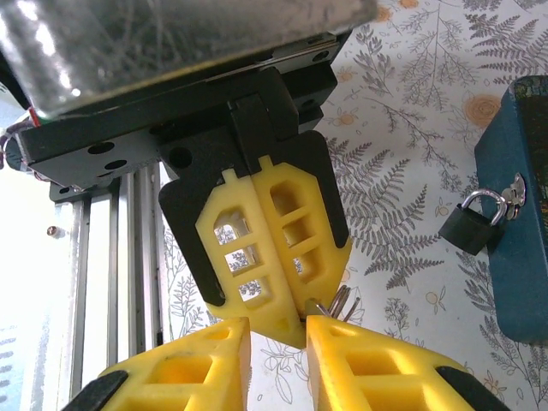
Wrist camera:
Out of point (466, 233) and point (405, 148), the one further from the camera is point (405, 148).
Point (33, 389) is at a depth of 261 mm.
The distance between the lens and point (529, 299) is 194 mm.
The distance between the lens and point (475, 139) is 300 mm.
